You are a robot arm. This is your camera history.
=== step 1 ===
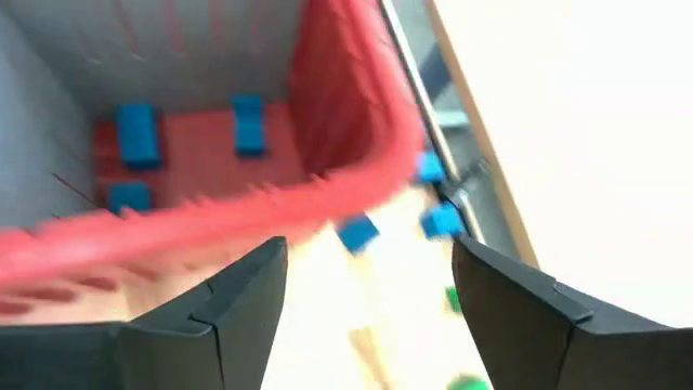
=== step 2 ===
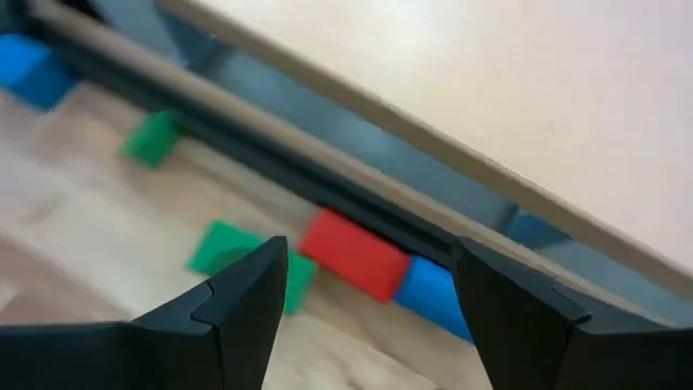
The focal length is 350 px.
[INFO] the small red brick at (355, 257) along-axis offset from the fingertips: 8.5 cm
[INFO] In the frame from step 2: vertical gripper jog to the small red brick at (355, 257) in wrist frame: 5.1 cm down
